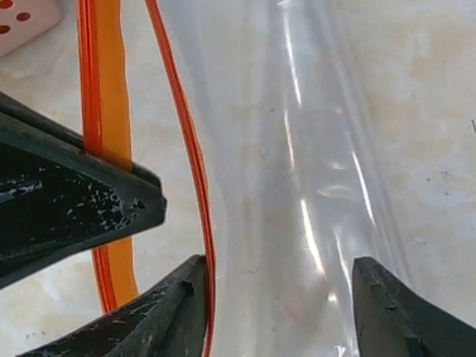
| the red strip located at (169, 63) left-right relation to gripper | Left. |
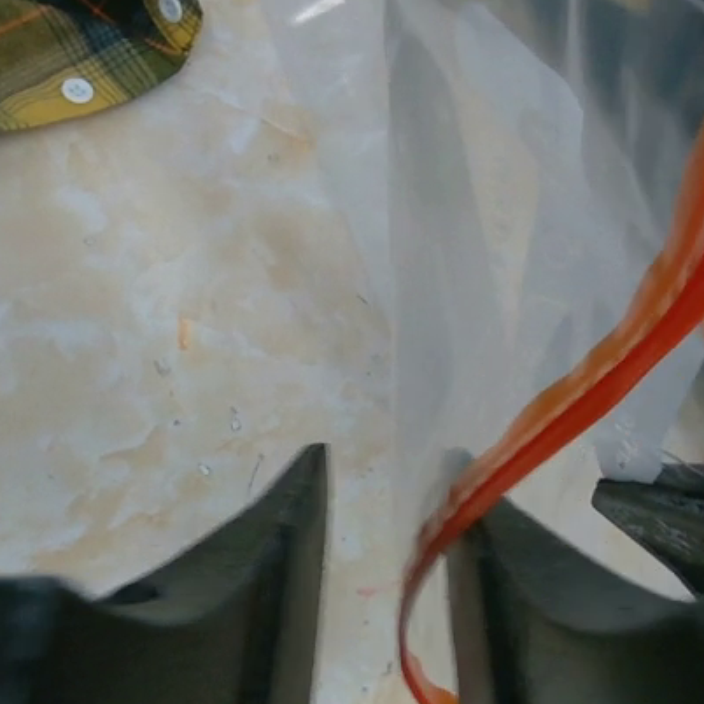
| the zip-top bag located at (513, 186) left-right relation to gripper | Right. |
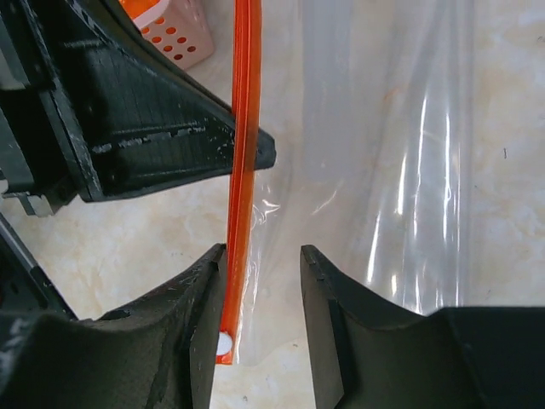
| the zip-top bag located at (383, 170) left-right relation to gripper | Right. |
